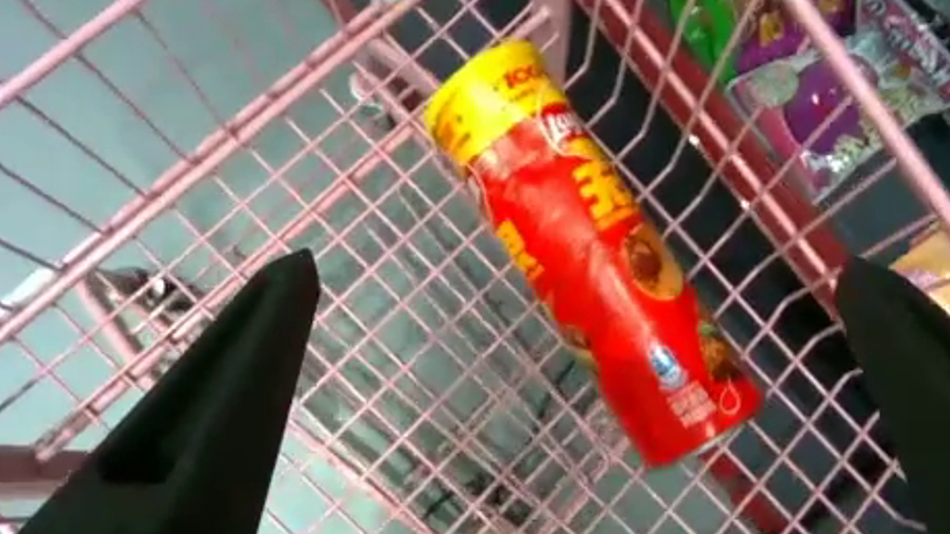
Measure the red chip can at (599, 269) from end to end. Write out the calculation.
Physical size ≈ 19.1 cm
Endpoints: (466, 65), (713, 442)
Apparent size = √((713 - 466)² + (442 - 65)²) = 451 px
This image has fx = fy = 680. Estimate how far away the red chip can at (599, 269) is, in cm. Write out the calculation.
Depth = focal length × physical size / apparent size = 680 × 19.1 / 451 = 28.8 cm
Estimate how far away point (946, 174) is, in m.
0.48
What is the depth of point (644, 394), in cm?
28.8
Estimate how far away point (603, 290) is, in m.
0.29
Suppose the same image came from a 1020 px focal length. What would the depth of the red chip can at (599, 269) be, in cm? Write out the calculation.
Depth = focal length × physical size / apparent size = 1020 × 19.1 / 451 = 43.2 cm
